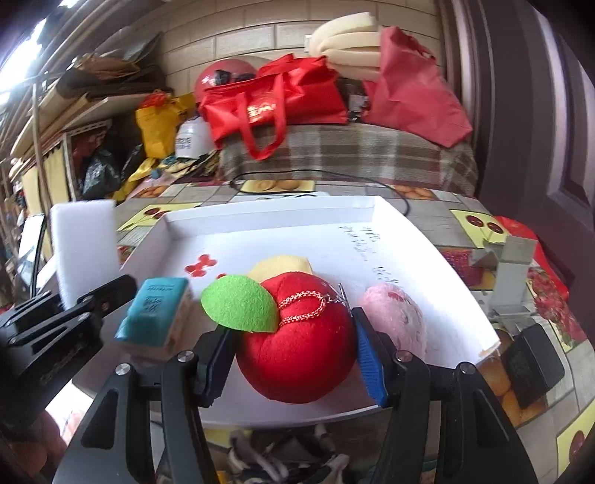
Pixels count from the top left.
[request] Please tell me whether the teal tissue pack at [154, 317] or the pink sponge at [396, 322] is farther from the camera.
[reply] The farther one is the teal tissue pack.
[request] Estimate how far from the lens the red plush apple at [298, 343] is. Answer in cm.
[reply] The red plush apple at [298, 343] sits about 9.2 centimetres away.
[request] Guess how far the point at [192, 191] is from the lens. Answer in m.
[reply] It's roughly 0.487 metres from the lens.
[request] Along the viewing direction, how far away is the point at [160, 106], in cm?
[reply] About 59.8 centimetres.
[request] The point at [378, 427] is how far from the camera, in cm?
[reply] Looks like 10.8 centimetres.
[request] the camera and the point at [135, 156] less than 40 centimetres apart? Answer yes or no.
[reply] No
